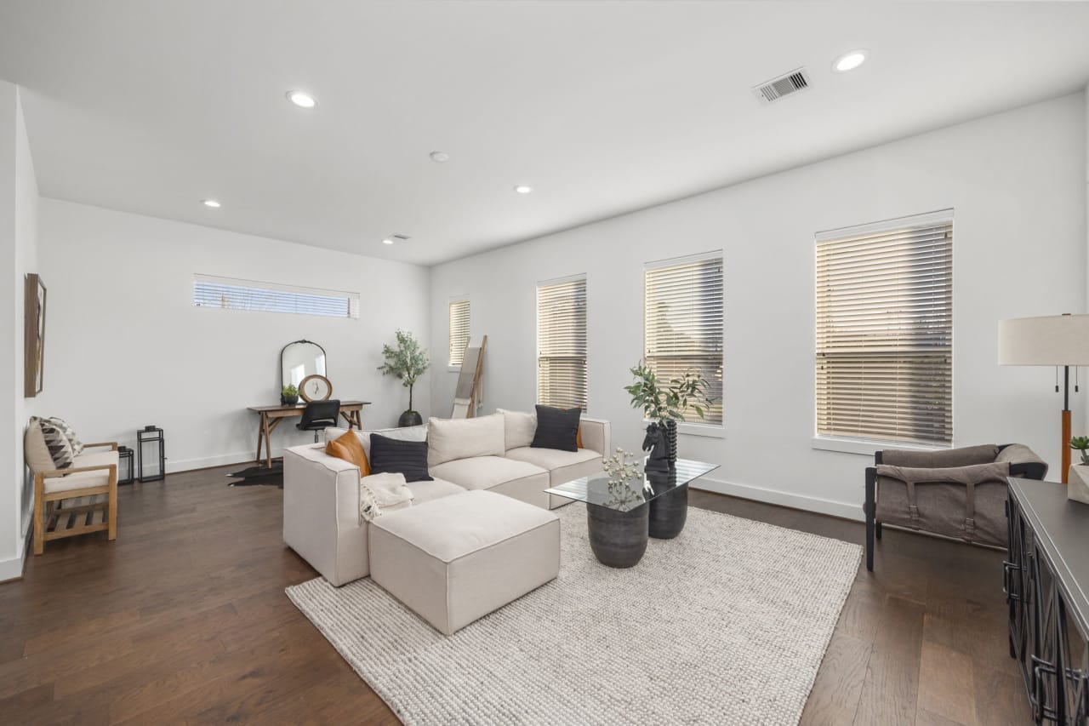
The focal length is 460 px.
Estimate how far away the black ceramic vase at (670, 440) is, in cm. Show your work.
Opposite edges: (670, 419), (669, 466)
Real size ~ 34.4 cm
Apparent size = sqrt((670 - 669)**2 + (466 - 419)**2) = 47 px
Depth = focal length * real size / apparent size = 460 * 34.4 / 47 = 336.7 cm
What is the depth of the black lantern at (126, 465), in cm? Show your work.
Opposite edges: (126, 445), (127, 484)
Real size ~ 39.4 cm
Apparent size = sqrt((127 - 126)**2 + (484 - 445)**2) = 39 px
Depth = focal length * real size / apparent size = 460 * 39.4 / 39 = 464.7 cm
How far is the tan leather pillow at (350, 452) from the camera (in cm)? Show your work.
Opposite edges: (326, 442), (370, 470)
Real size ~ 33.2 cm
Apparent size = sqrt((370 - 326)**2 + (470 - 442)**2) = 52 px
Depth = focal length * real size / apparent size = 460 * 33.2 / 52 = 293.7 cm
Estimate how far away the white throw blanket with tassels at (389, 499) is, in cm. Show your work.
Opposite edges: (359, 496), (413, 496)
Real size ~ 32.4 cm
Apparent size = 413 - 359 = 54 px
Depth = focal length * real size / apparent size = 460 * 32.4 / 54 = 276.0 cm
